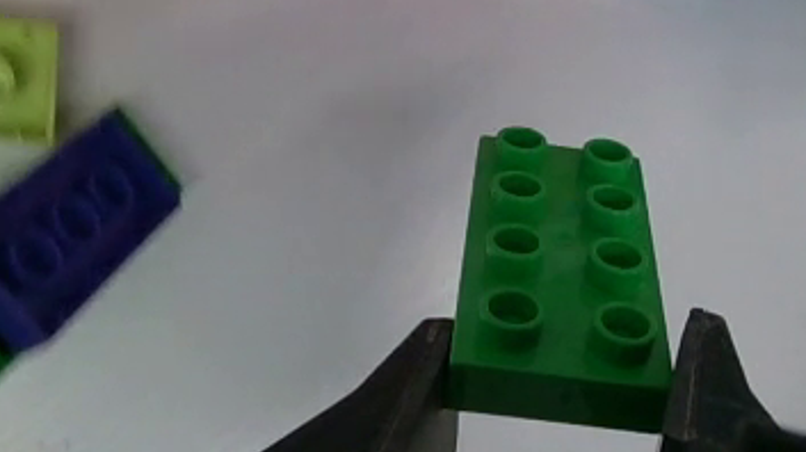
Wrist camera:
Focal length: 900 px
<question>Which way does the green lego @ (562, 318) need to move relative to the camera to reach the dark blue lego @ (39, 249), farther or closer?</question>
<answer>Farther</answer>
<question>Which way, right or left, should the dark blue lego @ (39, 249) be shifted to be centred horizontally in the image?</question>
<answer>Right</answer>
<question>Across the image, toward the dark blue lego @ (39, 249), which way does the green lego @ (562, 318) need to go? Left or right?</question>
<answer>Left</answer>
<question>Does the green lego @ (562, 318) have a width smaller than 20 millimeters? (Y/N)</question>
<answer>N</answer>
